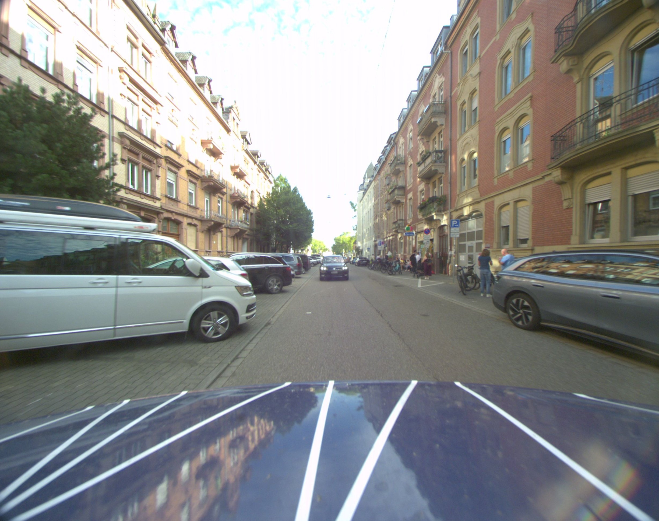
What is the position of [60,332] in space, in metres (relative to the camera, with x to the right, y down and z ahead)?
(-3.58, 0.96, 3.32)

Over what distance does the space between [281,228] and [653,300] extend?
32693mm

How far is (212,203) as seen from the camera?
24658mm

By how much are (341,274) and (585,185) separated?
11.2 metres

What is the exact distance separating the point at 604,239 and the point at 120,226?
1249 centimetres

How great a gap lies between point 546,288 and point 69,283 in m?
7.40

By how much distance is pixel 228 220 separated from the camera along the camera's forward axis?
1110 inches

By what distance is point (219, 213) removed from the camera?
2719 centimetres

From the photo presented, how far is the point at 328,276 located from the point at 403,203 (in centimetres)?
1672

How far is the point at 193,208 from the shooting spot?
21.1 m

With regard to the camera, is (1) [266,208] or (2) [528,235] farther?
(1) [266,208]

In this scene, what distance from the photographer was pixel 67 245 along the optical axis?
11.3 ft

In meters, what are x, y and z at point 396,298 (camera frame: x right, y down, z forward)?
(2.58, 1.46, 9.44)

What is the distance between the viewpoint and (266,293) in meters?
9.70

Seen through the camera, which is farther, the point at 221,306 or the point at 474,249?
the point at 474,249

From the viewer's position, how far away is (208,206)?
24359 millimetres

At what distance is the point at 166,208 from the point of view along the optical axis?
1756cm

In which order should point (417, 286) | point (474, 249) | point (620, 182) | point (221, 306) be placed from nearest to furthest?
point (221, 306)
point (620, 182)
point (417, 286)
point (474, 249)

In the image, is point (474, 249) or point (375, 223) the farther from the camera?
point (375, 223)

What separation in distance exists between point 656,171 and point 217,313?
10904mm

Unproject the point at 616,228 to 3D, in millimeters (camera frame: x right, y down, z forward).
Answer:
(8088, -903, 6789)

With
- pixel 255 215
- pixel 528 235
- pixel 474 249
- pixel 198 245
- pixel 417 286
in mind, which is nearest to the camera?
pixel 528 235

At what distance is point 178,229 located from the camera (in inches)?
771
